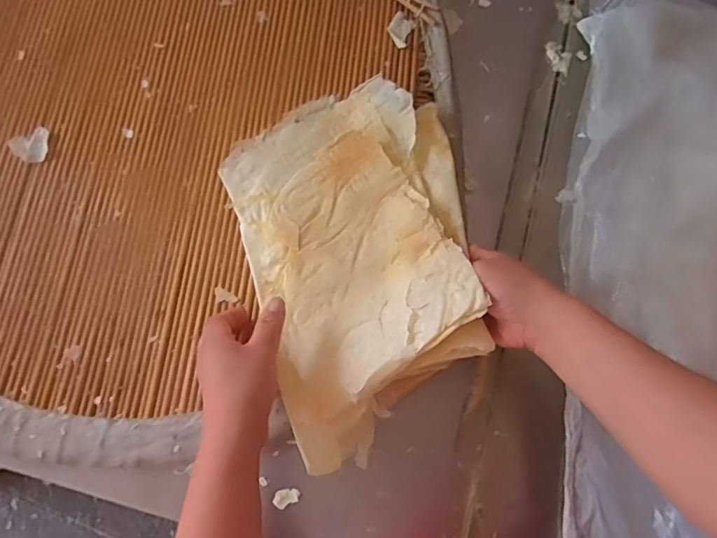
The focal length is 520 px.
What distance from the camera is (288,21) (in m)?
0.651

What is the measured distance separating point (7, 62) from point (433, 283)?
564 millimetres

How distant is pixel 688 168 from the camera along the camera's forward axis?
60.3 cm

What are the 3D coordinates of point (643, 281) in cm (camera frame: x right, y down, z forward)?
(30.9, 1.3, 56.8)

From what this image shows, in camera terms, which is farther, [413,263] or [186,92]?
[186,92]

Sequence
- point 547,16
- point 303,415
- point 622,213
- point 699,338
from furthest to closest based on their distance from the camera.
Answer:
point 547,16, point 622,213, point 699,338, point 303,415

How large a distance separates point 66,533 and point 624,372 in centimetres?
128.9

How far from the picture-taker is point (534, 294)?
44.0cm

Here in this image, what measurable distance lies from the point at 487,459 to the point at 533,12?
1.868 ft

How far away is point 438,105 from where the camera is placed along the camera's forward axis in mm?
618

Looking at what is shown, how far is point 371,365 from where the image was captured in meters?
0.457

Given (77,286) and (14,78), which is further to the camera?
(14,78)

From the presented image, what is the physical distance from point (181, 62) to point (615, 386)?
0.574m

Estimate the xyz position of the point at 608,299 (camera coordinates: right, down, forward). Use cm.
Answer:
(27.2, 3.3, 56.9)

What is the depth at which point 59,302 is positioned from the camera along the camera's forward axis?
21.59 inches

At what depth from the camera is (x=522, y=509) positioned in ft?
1.709

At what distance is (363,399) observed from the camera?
1.502ft

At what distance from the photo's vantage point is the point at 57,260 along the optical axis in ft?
1.836

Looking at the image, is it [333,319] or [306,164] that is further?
[306,164]

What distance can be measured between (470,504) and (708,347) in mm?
291

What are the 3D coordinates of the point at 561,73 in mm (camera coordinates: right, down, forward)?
(260, -250, 671)

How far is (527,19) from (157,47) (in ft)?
1.555

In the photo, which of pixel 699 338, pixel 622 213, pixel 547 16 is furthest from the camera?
pixel 547 16
